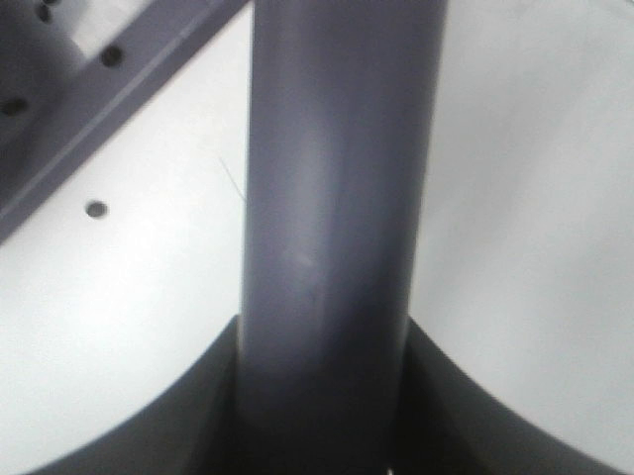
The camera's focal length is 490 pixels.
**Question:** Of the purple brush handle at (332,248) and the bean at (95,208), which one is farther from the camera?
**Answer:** Given the bean at (95,208) and the purple brush handle at (332,248), the farther one from the lens is the bean.

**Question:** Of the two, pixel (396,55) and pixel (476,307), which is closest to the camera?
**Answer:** Pixel (396,55) and pixel (476,307) differ in depth, and the closer of them is pixel (396,55).

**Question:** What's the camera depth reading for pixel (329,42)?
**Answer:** The camera sees pixel (329,42) at a depth of 7.6 cm.

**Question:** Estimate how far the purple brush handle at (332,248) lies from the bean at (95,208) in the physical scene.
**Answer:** Going straight from the bean at (95,208) to the purple brush handle at (332,248) covers 19.6 cm.

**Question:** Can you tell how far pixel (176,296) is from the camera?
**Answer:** Pixel (176,296) appears at a camera distance of 25.1 cm.

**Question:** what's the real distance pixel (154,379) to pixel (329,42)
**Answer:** Measured in 3D, the distance from pixel (154,379) to pixel (329,42) is 23.3 cm.

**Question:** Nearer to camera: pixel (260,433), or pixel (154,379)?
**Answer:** Between pixel (154,379) and pixel (260,433), the nearer to the camera turns out to be pixel (260,433).

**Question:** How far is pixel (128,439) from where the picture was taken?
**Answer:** The camera is separated from pixel (128,439) by 6.8 cm.

